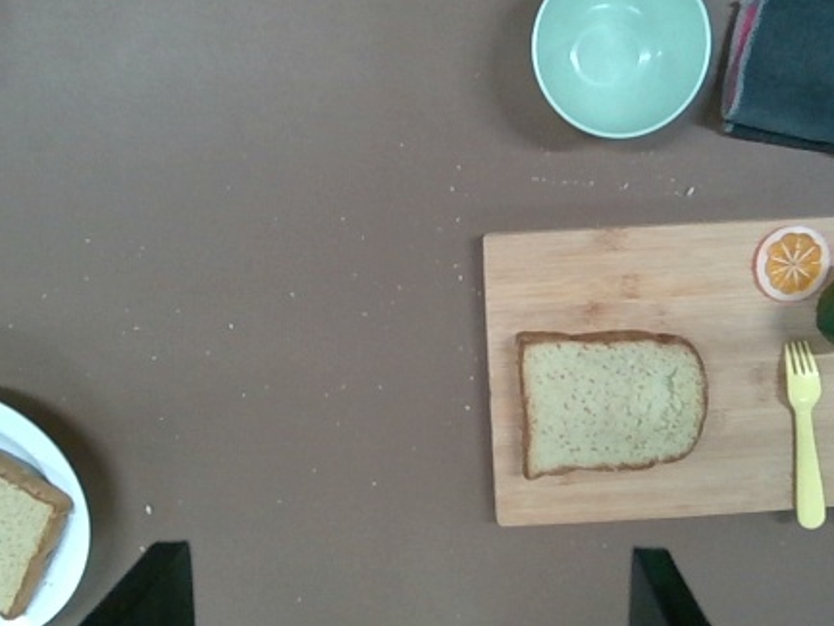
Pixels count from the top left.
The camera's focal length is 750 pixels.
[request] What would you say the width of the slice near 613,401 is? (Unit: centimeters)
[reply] 13.7 centimeters
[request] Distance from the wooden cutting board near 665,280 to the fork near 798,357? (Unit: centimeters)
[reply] 12.0 centimeters
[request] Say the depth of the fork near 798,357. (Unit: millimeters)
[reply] 570 millimeters
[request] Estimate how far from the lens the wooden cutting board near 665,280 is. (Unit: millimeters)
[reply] 564 millimeters
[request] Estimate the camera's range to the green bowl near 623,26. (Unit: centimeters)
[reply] 52.6 centimeters
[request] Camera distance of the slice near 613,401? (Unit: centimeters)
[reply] 56.4 centimeters
